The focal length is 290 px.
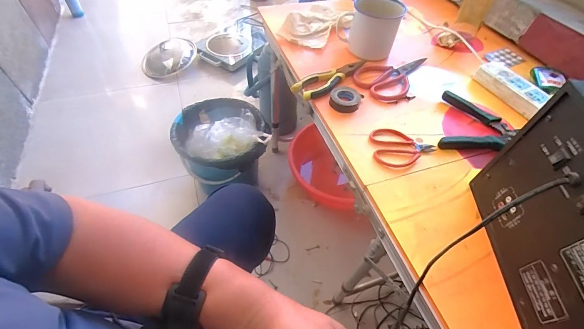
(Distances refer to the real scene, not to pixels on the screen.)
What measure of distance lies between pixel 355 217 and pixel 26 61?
144.0cm

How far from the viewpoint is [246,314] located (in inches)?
10.98

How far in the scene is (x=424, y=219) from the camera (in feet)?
1.309

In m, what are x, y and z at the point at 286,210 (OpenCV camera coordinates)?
(-0.020, 0.159, 1.020)

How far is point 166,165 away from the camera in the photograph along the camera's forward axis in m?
1.463

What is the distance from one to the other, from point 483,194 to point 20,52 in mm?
1632

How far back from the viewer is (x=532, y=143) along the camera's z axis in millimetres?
335

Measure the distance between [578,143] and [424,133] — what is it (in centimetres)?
22.9

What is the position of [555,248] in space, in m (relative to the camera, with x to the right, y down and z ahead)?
(0.266, 0.085, 0.296)

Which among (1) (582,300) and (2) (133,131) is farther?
(2) (133,131)

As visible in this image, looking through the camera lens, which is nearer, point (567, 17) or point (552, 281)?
point (552, 281)

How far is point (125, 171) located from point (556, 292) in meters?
1.543

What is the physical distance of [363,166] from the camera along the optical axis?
454 millimetres

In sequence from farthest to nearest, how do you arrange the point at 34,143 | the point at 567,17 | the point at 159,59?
the point at 159,59, the point at 34,143, the point at 567,17

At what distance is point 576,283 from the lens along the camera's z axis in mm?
271

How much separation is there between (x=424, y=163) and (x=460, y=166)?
5.7cm

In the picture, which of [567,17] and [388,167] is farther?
[567,17]

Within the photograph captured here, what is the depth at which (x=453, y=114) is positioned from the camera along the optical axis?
0.536 meters

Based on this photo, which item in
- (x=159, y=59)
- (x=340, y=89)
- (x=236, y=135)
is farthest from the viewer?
(x=159, y=59)

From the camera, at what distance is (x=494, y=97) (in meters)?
0.555

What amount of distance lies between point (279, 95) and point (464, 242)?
738 millimetres

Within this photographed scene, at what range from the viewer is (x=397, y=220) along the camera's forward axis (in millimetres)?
400

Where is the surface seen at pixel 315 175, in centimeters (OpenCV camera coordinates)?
(9.6, 4.4, 117.6)
